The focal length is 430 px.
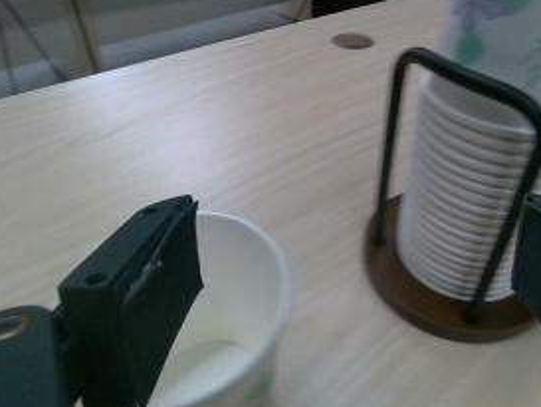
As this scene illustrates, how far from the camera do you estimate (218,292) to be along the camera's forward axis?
194mm

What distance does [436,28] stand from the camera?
1.700 feet

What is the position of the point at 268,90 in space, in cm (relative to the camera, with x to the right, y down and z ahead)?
(-0.1, -10.6, 40.4)

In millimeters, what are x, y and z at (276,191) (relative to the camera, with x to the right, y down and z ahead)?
(5, -8, 294)

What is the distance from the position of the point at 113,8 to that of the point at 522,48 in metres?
1.58

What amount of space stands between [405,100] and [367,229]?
0.18 meters

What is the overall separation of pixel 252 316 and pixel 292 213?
0.10 m

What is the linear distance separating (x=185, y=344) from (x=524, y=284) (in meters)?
0.16

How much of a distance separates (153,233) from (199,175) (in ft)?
0.79

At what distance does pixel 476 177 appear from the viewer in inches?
6.42

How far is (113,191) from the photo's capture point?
0.984 feet

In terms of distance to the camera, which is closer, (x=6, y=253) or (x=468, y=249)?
(x=468, y=249)

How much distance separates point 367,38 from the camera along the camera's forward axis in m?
0.49

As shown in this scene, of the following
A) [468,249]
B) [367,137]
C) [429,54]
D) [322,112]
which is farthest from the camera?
[322,112]

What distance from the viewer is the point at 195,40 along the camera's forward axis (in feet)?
5.06

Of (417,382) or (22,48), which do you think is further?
(22,48)

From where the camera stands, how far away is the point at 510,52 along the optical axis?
0.439 ft

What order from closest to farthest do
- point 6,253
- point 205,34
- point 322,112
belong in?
point 6,253, point 322,112, point 205,34

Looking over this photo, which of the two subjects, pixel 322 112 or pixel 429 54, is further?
pixel 322 112

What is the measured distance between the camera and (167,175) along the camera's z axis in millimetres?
312

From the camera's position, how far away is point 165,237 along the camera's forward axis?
73 mm

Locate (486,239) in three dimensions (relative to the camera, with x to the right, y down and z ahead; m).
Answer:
(0.094, 0.016, 0.179)
